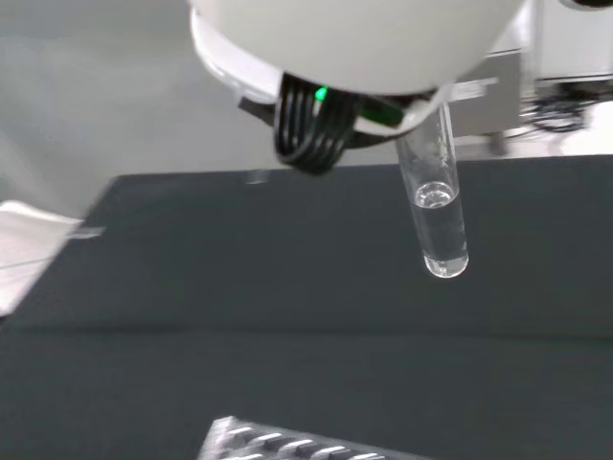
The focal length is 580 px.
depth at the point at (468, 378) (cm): 53
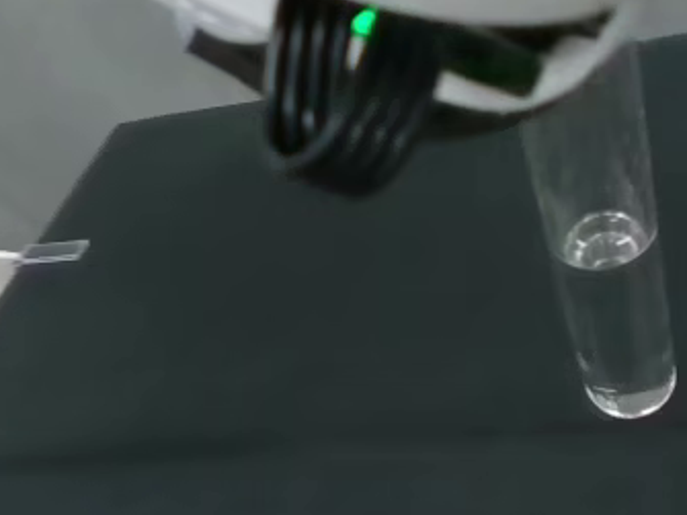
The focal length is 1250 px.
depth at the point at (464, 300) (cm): 62
